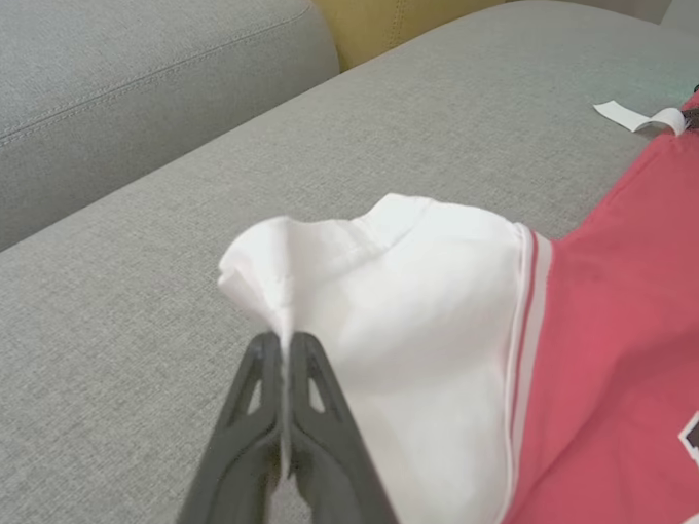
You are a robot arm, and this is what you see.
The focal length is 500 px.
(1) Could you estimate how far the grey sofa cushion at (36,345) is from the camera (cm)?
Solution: 19.0cm
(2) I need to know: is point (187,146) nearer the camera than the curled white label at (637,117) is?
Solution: Nope
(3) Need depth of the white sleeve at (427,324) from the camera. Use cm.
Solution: 14.7cm
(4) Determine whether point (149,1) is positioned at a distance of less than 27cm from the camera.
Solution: Nope
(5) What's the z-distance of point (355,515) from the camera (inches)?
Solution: 2.5in
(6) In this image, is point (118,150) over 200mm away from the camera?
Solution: Yep
